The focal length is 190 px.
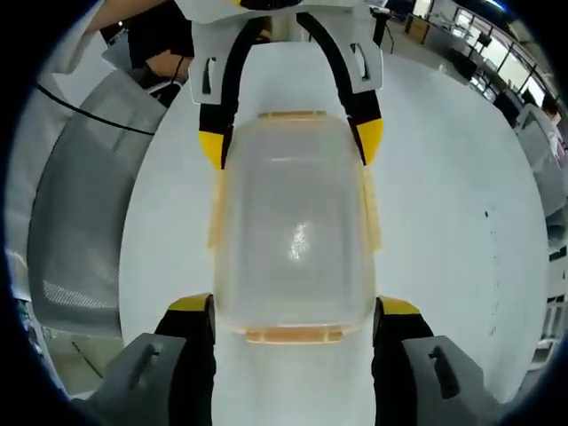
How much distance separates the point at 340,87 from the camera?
0.096m

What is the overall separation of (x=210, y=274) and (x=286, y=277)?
90 mm

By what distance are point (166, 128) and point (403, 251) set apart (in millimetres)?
411

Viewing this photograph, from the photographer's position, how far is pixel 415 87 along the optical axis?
28.2 cm

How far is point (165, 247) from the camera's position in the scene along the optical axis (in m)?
0.192

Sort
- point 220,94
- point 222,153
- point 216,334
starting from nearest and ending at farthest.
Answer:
point 220,94, point 222,153, point 216,334

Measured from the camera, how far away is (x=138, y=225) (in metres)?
0.203

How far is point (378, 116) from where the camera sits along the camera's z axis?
105mm

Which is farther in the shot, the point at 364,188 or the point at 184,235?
the point at 184,235

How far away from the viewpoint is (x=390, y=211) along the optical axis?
195mm

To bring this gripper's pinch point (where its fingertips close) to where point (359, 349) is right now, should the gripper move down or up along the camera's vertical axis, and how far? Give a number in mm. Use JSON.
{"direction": "down", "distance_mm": 85}

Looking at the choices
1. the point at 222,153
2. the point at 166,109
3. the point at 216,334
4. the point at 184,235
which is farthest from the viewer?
the point at 166,109

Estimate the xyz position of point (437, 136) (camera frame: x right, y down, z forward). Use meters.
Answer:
(0.257, -0.140, 0.234)

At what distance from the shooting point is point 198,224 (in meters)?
0.199

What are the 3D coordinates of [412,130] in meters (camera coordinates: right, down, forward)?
(0.196, -0.137, 0.235)

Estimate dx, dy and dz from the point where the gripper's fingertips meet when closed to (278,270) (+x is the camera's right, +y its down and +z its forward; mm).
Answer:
(-22, -11, 22)

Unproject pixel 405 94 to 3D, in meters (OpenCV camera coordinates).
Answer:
(0.231, -0.246, 0.268)

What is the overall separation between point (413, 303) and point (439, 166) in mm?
203

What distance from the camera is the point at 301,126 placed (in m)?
0.177

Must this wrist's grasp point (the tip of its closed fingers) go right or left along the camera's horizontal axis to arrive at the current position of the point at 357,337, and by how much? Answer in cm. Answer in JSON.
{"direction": "right", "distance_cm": 5.7}

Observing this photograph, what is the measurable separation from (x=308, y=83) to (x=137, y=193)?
33.9cm

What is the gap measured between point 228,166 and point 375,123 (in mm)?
128

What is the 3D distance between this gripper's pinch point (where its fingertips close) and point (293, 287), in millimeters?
18

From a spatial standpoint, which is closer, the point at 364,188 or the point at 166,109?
the point at 364,188

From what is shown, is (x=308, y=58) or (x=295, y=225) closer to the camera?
(x=295, y=225)

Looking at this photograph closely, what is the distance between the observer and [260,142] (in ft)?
0.587

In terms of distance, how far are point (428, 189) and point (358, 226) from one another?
0.144 meters
